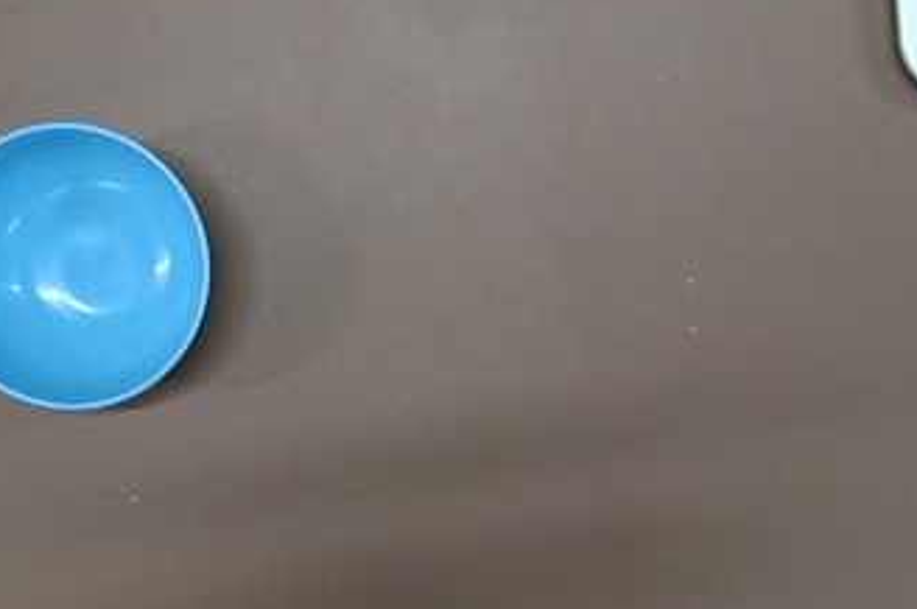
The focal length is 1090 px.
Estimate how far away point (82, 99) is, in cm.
55.1
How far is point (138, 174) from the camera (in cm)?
52.8
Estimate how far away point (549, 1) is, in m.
0.539
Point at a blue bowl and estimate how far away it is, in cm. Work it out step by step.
Location: (68, 244)
Edge pixels: (68, 124), (68, 409)
Apparent size = 409 − 124 = 285 px
Physical size ≈ 13.7 cm
Depth = focal length × physical size ÷ apparent size = 1090 × 13.7 ÷ 285 = 52.4 cm
